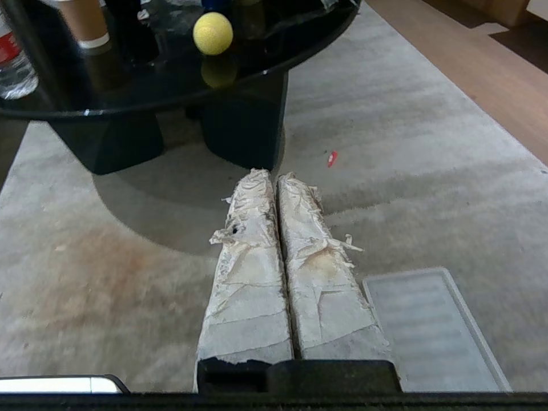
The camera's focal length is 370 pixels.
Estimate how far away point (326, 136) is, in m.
1.12
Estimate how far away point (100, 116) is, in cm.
54.6
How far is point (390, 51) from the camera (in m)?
1.42
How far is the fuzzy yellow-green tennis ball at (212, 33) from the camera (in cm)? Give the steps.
True size ≈ 6.5 cm
Edges: (193, 33), (232, 33)
Size in pixels = 232 - 193 = 39 px
Distance from the camera = focal length · true size / size in pixels = 370 · 6.5 / 39 = 61.7 cm
